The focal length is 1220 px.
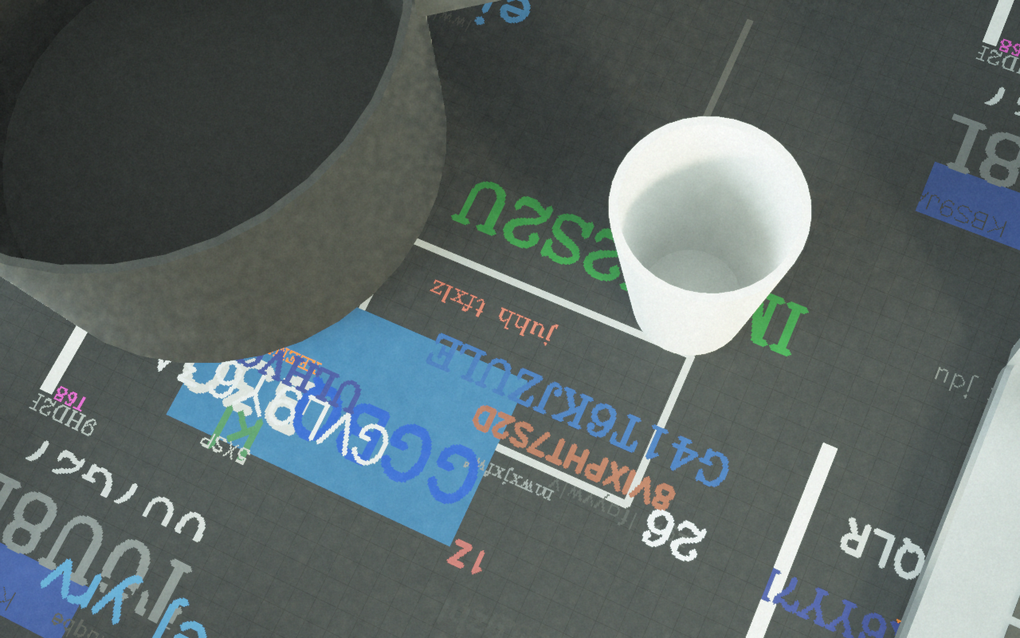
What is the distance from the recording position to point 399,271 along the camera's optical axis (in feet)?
1.64

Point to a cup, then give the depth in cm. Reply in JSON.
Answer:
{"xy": [705, 228], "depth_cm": 47.1}

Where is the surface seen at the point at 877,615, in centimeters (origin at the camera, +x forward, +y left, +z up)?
(44.6, -13.4, -10.8)

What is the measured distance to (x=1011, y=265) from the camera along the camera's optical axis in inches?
18.96

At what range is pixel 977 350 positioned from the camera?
0.47m

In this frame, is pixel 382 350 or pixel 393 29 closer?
pixel 382 350

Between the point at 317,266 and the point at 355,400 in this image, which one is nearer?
the point at 317,266

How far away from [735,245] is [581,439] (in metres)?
0.10

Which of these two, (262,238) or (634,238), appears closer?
(262,238)

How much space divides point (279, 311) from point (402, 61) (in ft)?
0.36

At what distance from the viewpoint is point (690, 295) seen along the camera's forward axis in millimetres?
388

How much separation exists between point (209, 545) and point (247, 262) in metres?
0.13

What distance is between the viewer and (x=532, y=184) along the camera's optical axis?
0.51 m

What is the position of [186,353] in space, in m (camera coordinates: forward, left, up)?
(0.480, 0.127, -0.014)

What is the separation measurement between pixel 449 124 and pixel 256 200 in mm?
87

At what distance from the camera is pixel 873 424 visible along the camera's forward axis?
46.7 cm

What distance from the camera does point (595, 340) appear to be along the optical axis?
48.5 centimetres

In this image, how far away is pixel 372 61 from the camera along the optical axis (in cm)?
52.5
